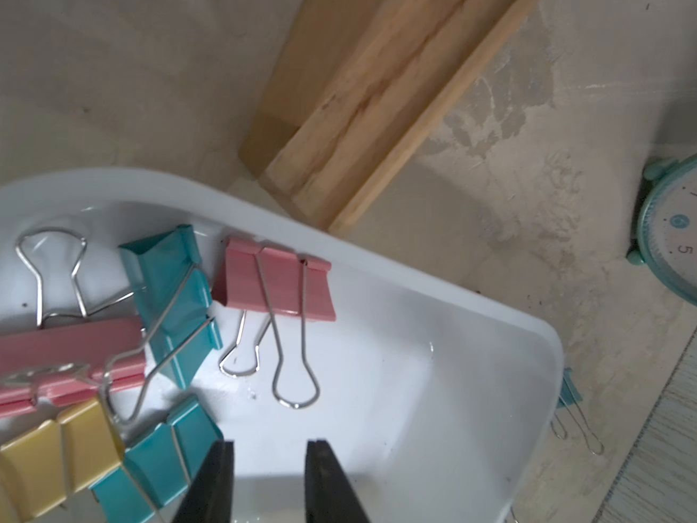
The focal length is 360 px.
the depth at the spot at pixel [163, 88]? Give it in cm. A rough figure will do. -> I'd say 11cm.
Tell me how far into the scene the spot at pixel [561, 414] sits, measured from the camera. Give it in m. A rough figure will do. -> Estimated at 0.38m.
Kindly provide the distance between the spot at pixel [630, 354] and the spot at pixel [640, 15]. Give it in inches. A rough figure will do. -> I get 12in.
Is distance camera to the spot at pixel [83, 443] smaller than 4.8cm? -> No.
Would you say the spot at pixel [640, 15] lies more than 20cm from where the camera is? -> Yes.
